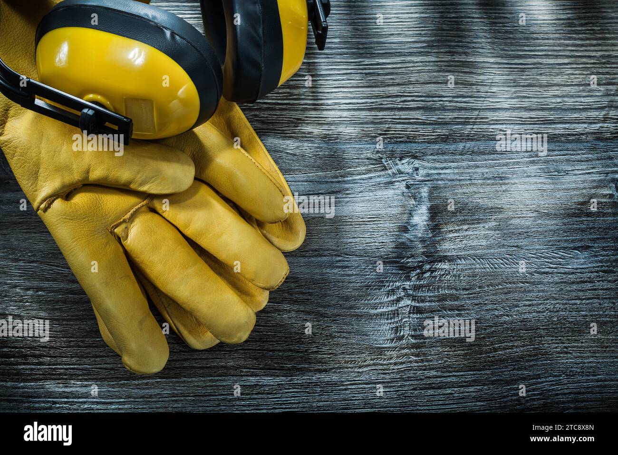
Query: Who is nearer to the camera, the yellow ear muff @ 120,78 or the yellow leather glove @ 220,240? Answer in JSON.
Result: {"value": "yellow ear muff"}
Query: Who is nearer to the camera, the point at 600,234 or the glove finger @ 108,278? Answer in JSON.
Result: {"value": "glove finger @ 108,278"}
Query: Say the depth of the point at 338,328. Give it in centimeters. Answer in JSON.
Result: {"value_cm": 40.9}
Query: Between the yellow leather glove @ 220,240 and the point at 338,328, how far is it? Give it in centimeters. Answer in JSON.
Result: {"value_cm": 9.9}
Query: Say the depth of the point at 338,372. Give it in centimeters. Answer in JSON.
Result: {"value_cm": 40.8}
